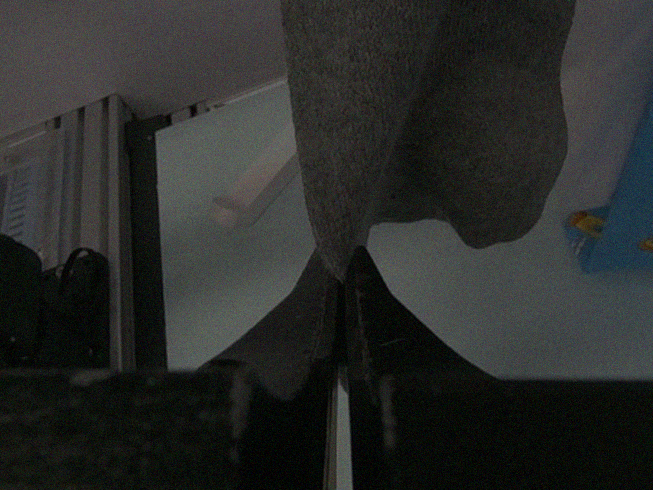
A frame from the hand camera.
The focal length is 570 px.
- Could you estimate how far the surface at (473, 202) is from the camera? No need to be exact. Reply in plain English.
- The distance from the camera to the surface at (473, 202) is 16 cm.
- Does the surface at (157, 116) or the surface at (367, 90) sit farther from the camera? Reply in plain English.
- Between the surface at (157, 116) and the surface at (367, 90), the more distant from the lens is the surface at (157, 116).
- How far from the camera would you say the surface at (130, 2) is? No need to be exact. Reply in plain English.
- Along the camera's viewing axis, the surface at (130, 2) is 54 cm out.
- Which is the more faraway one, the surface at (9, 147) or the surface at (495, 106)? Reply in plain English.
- Given the surface at (9, 147) and the surface at (495, 106), the farther one from the lens is the surface at (9, 147).
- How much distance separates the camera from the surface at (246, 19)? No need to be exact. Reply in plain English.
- Relative to the camera, the surface at (246, 19) sits at a depth of 57 cm.
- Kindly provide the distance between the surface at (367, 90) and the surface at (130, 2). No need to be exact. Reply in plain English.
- The Euclidean distance from the surface at (367, 90) to the surface at (130, 2) measures 51 cm.
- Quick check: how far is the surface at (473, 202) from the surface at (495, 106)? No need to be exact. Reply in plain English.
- The actual distance between the surface at (473, 202) and the surface at (495, 106) is close to 3 cm.
